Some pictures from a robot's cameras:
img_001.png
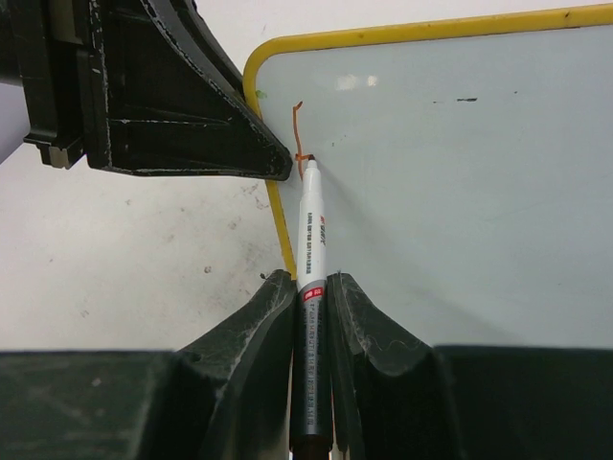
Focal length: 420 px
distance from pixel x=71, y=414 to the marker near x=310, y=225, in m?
0.121 m
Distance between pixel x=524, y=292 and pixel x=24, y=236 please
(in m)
0.495 m
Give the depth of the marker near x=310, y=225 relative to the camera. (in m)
0.148 m
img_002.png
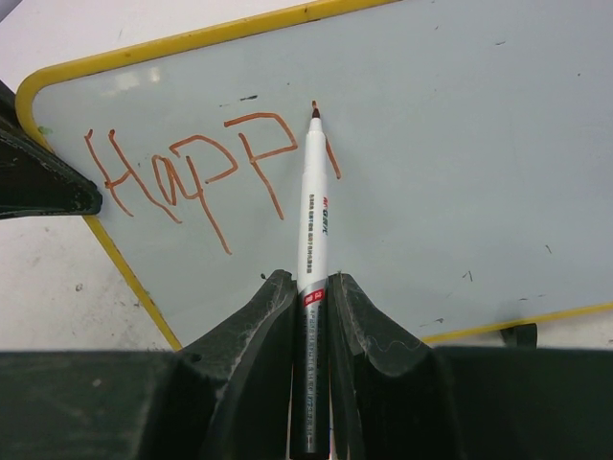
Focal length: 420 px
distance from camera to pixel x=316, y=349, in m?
0.115 m
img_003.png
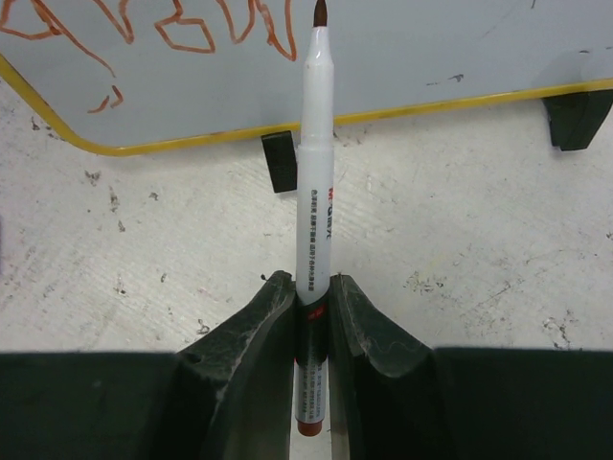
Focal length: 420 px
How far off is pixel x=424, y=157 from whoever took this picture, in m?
0.209 m
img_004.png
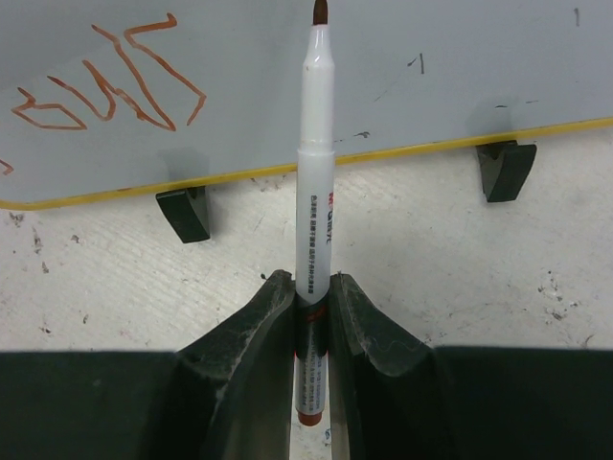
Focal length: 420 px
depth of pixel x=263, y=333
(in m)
0.085 m
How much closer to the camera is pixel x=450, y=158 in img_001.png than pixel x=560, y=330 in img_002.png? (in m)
0.103 m
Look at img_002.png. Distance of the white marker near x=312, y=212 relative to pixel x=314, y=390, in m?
0.060 m
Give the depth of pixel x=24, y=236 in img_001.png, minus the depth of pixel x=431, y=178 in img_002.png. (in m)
0.272 m
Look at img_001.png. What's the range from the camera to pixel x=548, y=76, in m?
0.147 m
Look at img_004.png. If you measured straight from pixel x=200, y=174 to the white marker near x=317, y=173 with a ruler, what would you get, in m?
0.086 m
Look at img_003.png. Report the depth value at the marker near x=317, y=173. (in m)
0.109 m
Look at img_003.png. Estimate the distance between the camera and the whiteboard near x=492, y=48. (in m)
0.160 m
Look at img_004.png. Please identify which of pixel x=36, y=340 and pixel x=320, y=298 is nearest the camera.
pixel x=320, y=298
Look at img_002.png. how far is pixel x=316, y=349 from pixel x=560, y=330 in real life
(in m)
0.238 m
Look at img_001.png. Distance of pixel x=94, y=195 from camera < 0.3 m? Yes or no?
no
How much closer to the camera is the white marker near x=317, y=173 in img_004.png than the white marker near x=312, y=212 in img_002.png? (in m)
0.037 m
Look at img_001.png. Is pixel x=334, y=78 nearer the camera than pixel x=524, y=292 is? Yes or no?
yes
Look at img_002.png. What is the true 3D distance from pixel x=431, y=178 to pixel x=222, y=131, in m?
0.097 m
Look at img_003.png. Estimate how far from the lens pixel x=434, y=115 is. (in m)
0.209 m
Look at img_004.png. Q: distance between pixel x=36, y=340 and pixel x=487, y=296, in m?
0.230 m
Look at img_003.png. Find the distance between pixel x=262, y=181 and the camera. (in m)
0.211 m
